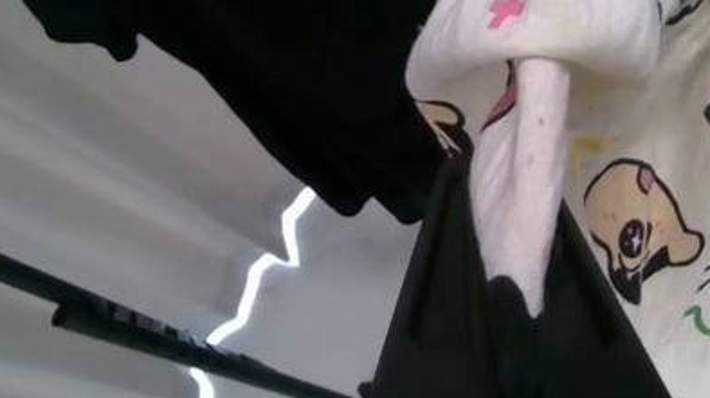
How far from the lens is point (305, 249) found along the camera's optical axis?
1.55 meters

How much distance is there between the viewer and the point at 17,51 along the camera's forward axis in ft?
3.88

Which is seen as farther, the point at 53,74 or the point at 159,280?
the point at 159,280

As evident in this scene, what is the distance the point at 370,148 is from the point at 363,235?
28.85 inches

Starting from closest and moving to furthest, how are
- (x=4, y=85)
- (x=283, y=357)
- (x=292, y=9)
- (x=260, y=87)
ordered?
(x=292, y=9) → (x=260, y=87) → (x=4, y=85) → (x=283, y=357)

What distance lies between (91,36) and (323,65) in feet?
0.80

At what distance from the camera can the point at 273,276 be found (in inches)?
61.63

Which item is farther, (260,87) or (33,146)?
(33,146)

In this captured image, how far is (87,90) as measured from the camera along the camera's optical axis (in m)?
1.32

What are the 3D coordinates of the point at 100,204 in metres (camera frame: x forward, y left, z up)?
(1.381, 0.555, -0.010)

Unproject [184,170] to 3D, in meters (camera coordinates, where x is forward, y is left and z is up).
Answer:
(1.534, 0.416, 0.074)

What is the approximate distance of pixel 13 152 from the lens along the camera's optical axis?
4.016ft

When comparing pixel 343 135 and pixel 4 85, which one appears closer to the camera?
pixel 343 135

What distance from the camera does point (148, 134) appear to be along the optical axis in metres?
1.45

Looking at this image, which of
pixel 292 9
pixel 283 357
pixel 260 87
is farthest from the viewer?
pixel 283 357

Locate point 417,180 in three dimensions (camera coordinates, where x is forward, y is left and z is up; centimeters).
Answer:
(80.7, -8.9, 2.5)

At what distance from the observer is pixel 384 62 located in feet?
2.04

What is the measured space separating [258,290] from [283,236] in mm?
157

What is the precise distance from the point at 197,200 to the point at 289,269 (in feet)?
0.94

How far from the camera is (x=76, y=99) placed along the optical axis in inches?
51.36

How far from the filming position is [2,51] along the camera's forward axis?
1162 mm

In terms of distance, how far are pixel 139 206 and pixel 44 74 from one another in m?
0.35

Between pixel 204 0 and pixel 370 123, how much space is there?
0.23 meters
